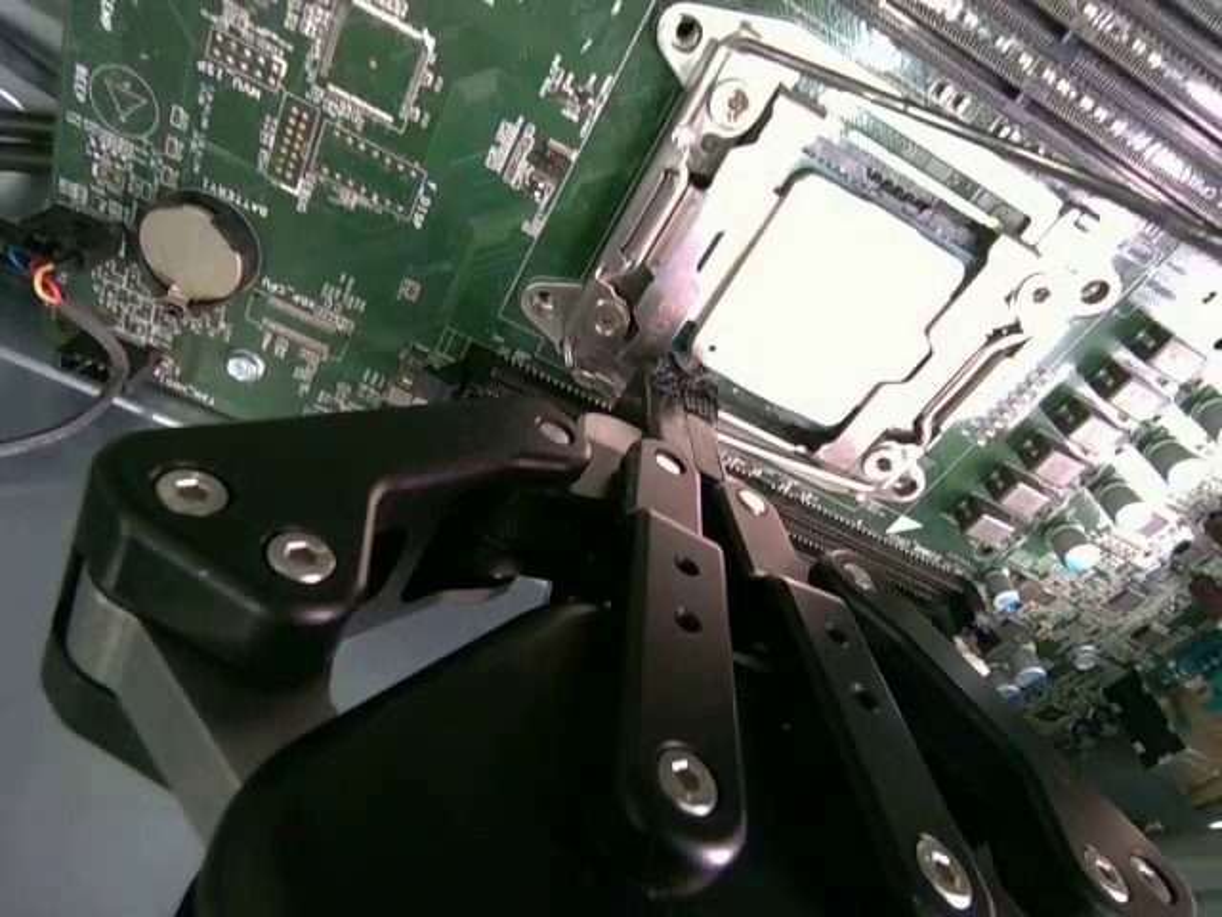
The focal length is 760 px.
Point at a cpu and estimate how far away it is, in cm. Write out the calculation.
Pixel: (825, 287)
Endpoints: (774, 404), (892, 215)
Apparent span = sqrt((892 - 774)^2 + (404 - 215)^2) = 223 px
Real span: about 4.3 cm
Distance = focal length * real span / apparent span = 760 * 4.3 / 223 = 14.7 cm
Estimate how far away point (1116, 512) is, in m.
0.170
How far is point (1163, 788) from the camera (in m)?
0.203
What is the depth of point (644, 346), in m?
0.155
